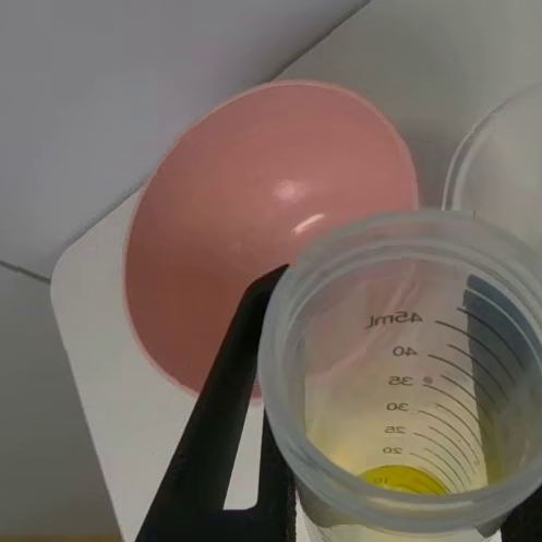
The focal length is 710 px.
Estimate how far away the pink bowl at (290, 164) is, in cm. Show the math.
Physical span ≈ 14.6 cm
Edges: (129, 314), (373, 107)
Apparent span = √((373 − 129)² + (314 − 107)²) = 320 px
Distance = focal length × physical span ÷ apparent span = 710 × 14.6 ÷ 320 = 32.4 cm
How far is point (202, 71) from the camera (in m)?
0.40
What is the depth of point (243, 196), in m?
0.37
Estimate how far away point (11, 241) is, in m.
0.44
